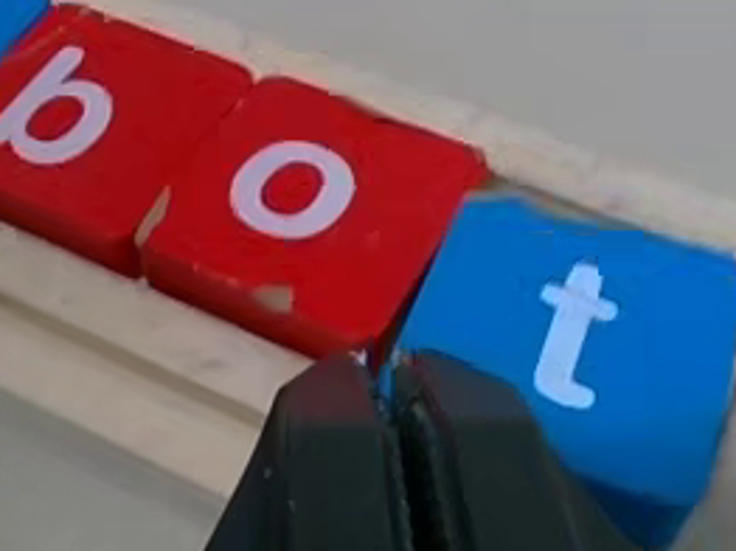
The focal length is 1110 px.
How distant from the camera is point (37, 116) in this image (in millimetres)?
135

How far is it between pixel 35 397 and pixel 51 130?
0.034m

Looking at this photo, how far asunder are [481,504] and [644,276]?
5.5 centimetres

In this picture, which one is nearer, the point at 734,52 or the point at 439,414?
the point at 439,414

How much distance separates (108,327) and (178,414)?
0.045 feet

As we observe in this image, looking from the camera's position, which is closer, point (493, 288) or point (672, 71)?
point (493, 288)

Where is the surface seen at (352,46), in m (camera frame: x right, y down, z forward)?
(-0.002, -0.031, 0.153)

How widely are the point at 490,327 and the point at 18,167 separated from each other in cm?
5.9

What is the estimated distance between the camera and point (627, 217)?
135 millimetres

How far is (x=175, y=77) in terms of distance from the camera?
139 mm

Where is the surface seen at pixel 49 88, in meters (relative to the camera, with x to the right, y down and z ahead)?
(-0.040, -0.024, 0.138)

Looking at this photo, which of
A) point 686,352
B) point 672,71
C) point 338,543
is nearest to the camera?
point 338,543

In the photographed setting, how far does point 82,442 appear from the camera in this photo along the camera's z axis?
11.8 centimetres

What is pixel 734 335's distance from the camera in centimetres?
11.8

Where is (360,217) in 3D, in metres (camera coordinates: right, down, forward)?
(-0.001, -0.007, 0.127)

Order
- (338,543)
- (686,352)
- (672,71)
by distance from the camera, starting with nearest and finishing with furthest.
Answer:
(338,543) < (686,352) < (672,71)

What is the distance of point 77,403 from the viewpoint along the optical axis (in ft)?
0.392

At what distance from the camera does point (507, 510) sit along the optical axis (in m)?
0.072

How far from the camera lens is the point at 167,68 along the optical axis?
14.0 cm

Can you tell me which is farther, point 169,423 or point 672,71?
point 672,71

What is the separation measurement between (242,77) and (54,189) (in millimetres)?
28

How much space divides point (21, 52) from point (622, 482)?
0.091 metres

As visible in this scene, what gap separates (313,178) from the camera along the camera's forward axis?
0.426 feet
